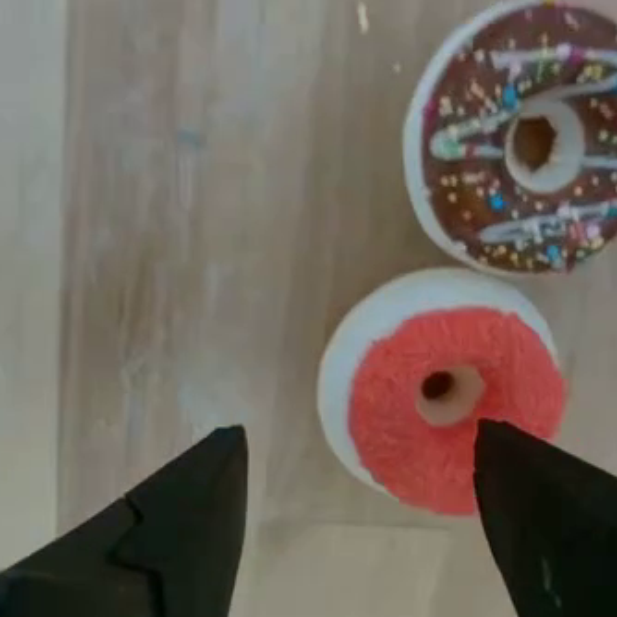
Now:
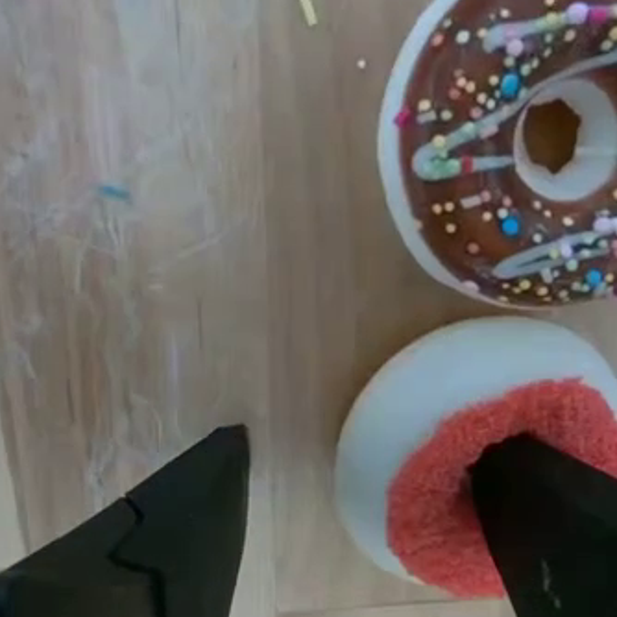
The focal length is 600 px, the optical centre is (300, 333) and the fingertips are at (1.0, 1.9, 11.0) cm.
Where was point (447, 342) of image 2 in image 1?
[434, 287]
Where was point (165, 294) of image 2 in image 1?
[215, 227]
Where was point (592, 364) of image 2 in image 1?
[540, 324]
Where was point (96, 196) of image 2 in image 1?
[174, 139]
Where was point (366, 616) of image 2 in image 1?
[336, 529]
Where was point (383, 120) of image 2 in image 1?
[412, 109]
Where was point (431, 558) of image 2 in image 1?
[396, 471]
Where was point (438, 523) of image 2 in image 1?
[405, 441]
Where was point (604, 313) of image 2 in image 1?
[554, 292]
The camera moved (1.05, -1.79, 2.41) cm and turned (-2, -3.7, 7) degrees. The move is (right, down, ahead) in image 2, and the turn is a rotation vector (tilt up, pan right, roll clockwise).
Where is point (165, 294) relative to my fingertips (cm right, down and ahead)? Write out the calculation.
In image 1: (215, 227)
Lens distortion: small
With the camera's turn undone = (215, 227) rotated by (2, 3.7, -7) degrees = (240, 215)
Disparity in y = 215 - 294 = -79 px
Pixels from centre = 215 - 333 = -118 px
Depth = (focal length · move down - pixels from centre · move ahead) / disparity = (600 · (-1.79) - (-118) · 2.41) / (-79) = (-1074 - (-284.38)) / (-79) = -789.62 / (-79) = 10.0 cm
Right of the camera = (x - centre x) · depth / focal length = (165 - 300) · 10.0 / 600 = -2.2 cm
Down from the camera = (y - centre y) · depth / focal length = (294 - 333) · 10.0 / 600 = -0.7 cm
Offset = (right, down, depth) - fingertips = (-2.2, -0.7, 10.0) - (1.0, 1.9, 11.0) = (-3.2, -2.6, -1.0) cm
Is that point where the fingertips would close? no
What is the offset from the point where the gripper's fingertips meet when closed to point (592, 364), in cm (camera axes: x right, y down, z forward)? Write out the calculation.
In image 1: (540, 324)
Lens distortion: small
With the camera's turn undone = (540, 324) rotated by (2, 3.7, -7) degrees = (582, 270)
Disparity in y = 270 - 364 = -94 px
Pixels from centre = 270 - 333 = -63 px
Depth = (focal length · move down - pixels from centre · move ahead) / disparity = (600 · (-1.79) - (-63) · 2.41) / (-94) = (-1074 - (-151.83)) / (-94) = -922.17 / (-94) = 9.8 cm
Right of the camera = (x - centre x) · depth / focal length = (592 - 300) · 9.8 / 600 = 4.8 cm
Down from the camera = (y - centre y) · depth / focal length = (364 - 333) · 9.8 / 600 = 0.5 cm
Offset = (right, down, depth) - fingertips = (4.8, 0.5, 9.8) - (1.0, 1.9, 11.0) = (3.8, -1.4, -1.2) cm
Is that point where the fingertips would close? maybe
